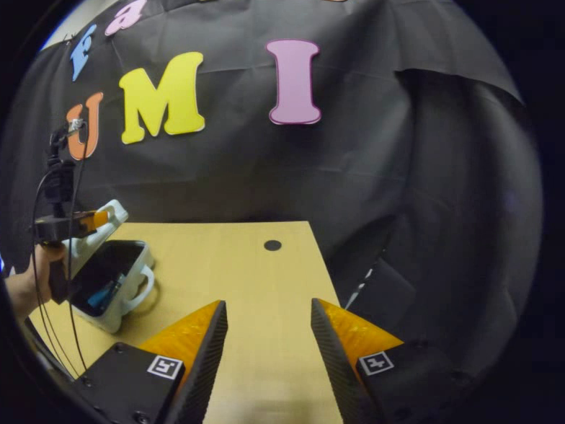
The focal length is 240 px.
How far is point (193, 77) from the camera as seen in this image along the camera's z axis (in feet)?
1.996

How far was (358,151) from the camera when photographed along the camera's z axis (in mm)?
770

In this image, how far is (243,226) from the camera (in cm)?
84.2

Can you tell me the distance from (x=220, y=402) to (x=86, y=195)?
35.88 inches

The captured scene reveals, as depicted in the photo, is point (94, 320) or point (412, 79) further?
point (412, 79)

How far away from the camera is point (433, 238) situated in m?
0.724

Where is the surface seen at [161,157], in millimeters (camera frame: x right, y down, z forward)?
(-406, -220, 717)

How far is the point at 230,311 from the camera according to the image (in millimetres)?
481

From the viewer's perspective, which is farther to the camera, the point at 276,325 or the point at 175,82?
the point at 175,82

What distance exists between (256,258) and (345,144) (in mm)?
511

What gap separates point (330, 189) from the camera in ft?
2.712

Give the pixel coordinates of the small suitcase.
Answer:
(112, 281)

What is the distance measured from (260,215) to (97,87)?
33.30 inches

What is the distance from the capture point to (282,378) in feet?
1.056

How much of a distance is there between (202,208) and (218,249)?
21.0 cm

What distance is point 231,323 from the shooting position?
1.467ft

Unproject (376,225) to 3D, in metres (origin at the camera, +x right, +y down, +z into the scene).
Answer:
(0.385, 0.055, 0.914)

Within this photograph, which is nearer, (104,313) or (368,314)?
(104,313)
